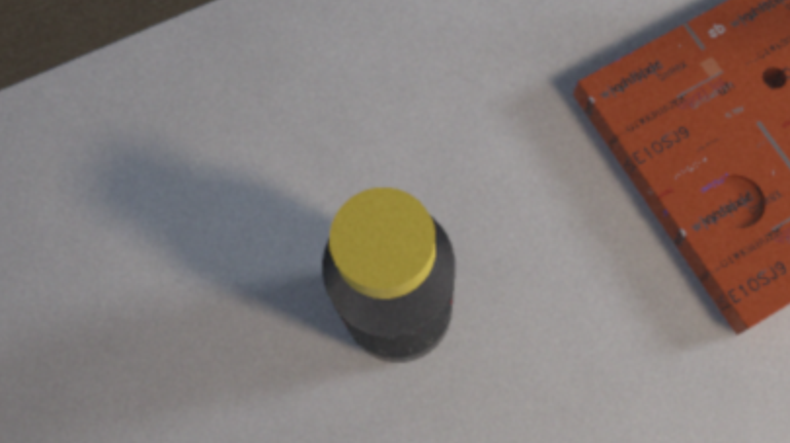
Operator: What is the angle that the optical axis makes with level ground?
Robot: 73 deg
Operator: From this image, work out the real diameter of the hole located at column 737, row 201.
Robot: 22 mm
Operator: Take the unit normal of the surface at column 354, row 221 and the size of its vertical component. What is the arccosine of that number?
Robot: 0 deg
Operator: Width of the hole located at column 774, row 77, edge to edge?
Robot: 10 mm
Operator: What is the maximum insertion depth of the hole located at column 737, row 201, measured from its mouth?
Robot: 3 mm
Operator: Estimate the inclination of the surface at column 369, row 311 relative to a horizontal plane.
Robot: 68 deg
